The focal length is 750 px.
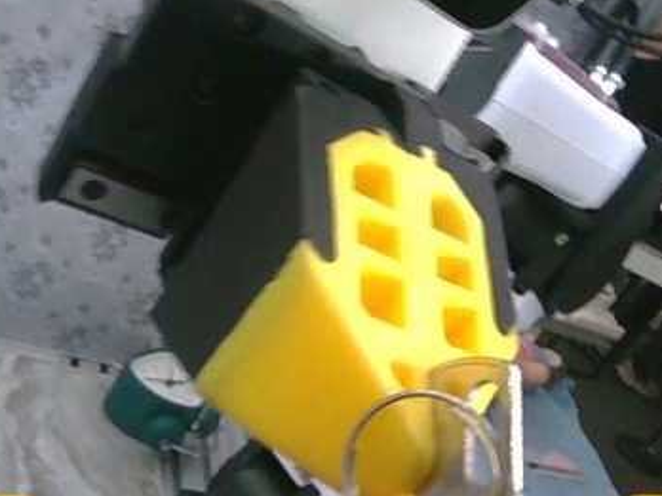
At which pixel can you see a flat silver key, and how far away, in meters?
[495,419], 0.103 meters

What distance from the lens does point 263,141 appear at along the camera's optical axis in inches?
5.42

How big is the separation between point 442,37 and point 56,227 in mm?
612

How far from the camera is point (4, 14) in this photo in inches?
24.04

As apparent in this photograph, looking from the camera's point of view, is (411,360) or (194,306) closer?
(411,360)

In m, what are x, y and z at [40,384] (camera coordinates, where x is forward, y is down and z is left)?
(0.663, 0.123, 0.261)

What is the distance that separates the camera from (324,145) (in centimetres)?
13.0

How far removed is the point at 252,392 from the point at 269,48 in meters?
0.07

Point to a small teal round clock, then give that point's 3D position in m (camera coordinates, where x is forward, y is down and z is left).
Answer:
(155, 400), at (0.647, 0.133, 0.154)

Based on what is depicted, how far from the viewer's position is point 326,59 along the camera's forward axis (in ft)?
0.50

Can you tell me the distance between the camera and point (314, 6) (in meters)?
0.16

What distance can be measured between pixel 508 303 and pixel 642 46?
46.3cm

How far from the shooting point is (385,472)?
0.11 m

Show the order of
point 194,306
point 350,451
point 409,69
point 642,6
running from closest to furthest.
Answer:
1. point 350,451
2. point 194,306
3. point 409,69
4. point 642,6

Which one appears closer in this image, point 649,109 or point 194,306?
point 194,306

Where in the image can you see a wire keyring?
[425, 476]

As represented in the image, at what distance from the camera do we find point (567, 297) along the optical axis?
0.48 metres

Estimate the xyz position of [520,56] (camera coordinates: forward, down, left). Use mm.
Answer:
(325, -83, -82)

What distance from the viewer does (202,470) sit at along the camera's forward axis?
0.67 meters
